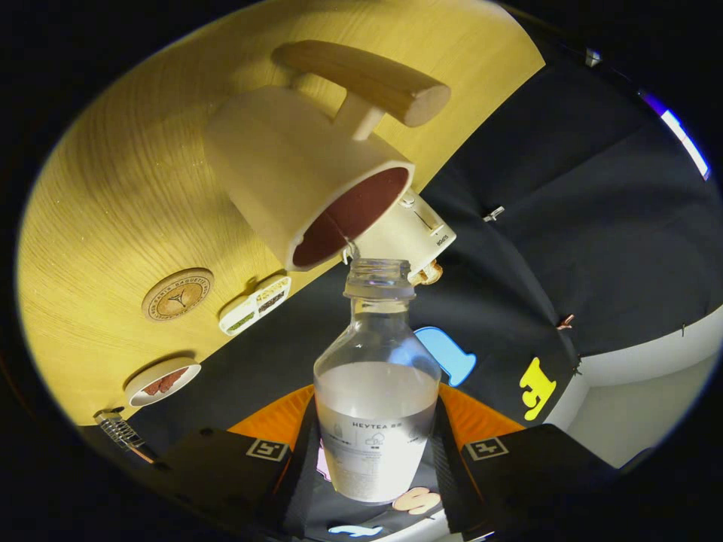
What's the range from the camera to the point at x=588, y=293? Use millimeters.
The camera is 864 millimeters from the point at x=588, y=293.
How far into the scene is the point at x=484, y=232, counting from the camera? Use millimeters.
The depth is 1046 millimeters.
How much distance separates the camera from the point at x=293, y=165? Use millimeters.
Roughly 73 millimeters.
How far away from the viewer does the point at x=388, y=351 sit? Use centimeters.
Close to 9.8 centimeters.
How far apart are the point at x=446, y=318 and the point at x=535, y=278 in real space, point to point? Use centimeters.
About 64.9 centimeters apart.
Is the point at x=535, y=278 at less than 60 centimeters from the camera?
No
